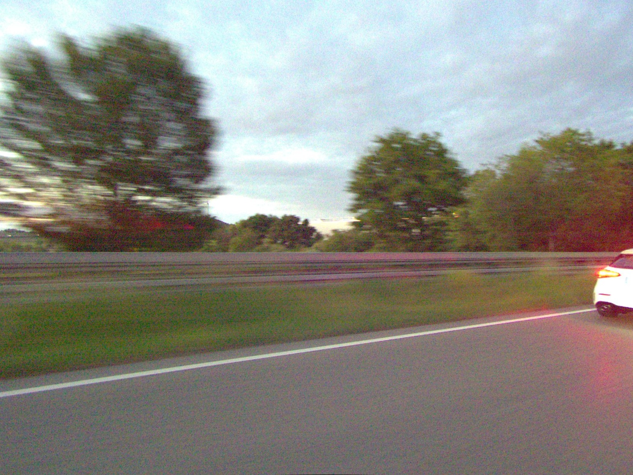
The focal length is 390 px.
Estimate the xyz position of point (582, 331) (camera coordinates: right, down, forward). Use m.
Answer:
(4.37, 1.48, 6.22)

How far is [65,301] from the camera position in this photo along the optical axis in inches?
237

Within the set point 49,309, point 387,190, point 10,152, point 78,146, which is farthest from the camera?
point 387,190

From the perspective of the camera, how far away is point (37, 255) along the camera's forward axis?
6.59 metres

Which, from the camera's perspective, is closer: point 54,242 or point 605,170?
point 54,242

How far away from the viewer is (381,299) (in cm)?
792

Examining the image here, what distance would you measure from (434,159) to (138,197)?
61.8ft

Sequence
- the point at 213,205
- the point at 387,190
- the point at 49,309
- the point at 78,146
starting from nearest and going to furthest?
the point at 49,309 → the point at 78,146 → the point at 213,205 → the point at 387,190

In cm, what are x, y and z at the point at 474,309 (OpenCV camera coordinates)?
(311, 136, 755)

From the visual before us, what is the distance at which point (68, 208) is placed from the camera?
17.7 m

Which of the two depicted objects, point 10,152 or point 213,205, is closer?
point 10,152

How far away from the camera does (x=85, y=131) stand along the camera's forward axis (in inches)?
651

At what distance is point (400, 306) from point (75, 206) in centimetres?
1638

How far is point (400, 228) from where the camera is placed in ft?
88.9

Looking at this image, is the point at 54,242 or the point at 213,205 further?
the point at 213,205

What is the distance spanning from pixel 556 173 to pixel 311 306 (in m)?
34.0

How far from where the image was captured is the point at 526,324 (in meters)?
6.70

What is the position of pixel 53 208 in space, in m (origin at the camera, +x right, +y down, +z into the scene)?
(-11.25, -1.21, 17.12)

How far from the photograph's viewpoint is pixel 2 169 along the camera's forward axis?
57.1 feet

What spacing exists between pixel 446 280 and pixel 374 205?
17.6 m

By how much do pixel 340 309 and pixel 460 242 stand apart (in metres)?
45.0

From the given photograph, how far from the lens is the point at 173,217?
1933 centimetres

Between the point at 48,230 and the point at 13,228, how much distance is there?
1.96 metres
